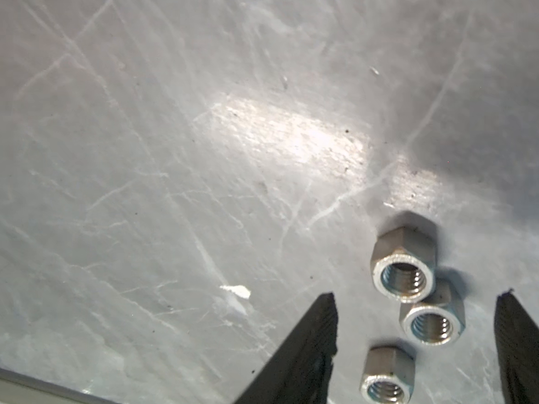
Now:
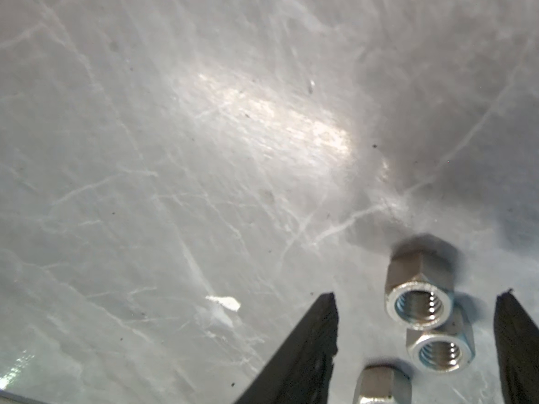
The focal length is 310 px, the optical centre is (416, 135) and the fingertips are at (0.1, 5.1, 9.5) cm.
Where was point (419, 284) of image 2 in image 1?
[400, 256]
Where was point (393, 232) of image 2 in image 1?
[375, 211]
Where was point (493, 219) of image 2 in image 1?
[466, 191]
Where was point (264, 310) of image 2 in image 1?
[272, 297]
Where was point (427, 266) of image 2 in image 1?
[409, 241]
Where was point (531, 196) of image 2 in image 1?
[497, 166]
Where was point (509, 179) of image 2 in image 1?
[474, 151]
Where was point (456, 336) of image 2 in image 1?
[445, 308]
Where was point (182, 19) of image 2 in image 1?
[174, 36]
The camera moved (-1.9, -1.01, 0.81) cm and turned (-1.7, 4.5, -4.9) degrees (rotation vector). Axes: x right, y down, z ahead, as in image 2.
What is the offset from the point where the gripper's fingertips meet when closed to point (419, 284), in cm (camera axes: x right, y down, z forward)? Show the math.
Match in image 1: (400, 256)
Lens distortion: small
Corrected for the turn = (400, 256) rotated by (1.7, -4.5, 4.9) degrees = (366, 244)
Parallax in x = 366 - 419 = -53 px
Pixels from centre = 366 - 416 = -50 px
Depth = (focal length * move right - pixels from centre * move ahead) / parallax = (310 * (-1.9) - (-50) * 0.81) / (-53) = (-589 - (-40.5)) / (-53) = -548.5 / (-53) = 10.3 cm
Right of the camera ≈ 0.1 cm
Down from the camera ≈ 4.6 cm
From the fingertips = (right, down, depth) - fingertips = (0.1, 4.6, 10.3) - (0.1, 5.1, 9.5) = (0.0, -0.5, 0.8) cm
Would the fingertips close on that exact spot? maybe
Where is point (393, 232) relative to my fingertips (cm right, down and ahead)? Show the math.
Match in image 1: (375, 211)
Lens distortion: small
Corrected for the turn = (375, 211) rotated by (1.7, -4.5, 4.9) degrees = (344, 197)
Parallax in x = 344 - 393 = -49 px
Pixels from centre = 344 - 416 = -72 px
Depth = (focal length * move right - pixels from centre * move ahead) / parallax = (310 * (-1.9) - (-72) * 0.81) / (-49) = (-589 - (-58.32)) / (-49) = -530.68 / (-49) = 10.8 cm
Right of the camera ≈ -0.8 cm
Down from the camera ≈ 3.1 cm
From the fingertips = (right, down, depth) - fingertips = (-0.8, 3.1, 10.8) - (0.1, 5.1, 9.5) = (-0.9, -2.0, 1.3) cm
Would the fingertips close on that exact spot? no
